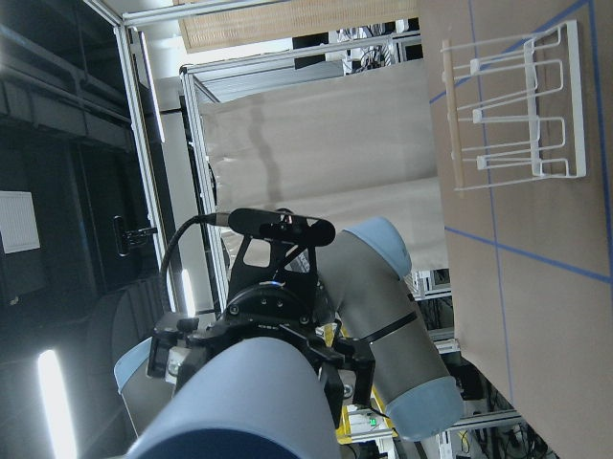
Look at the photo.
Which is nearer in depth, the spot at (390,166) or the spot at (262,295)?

The spot at (262,295).

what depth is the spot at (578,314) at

Approx. 0.8 metres.

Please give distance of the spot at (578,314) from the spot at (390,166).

Approx. 1.3 metres.

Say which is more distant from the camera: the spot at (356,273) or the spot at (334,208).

The spot at (334,208).

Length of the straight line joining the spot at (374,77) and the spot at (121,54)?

Approx. 1.1 metres.

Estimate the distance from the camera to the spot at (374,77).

Approx. 1.9 metres.

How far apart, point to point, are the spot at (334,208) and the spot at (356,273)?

Approx. 1.5 metres.

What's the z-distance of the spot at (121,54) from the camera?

Approx. 1.4 metres.

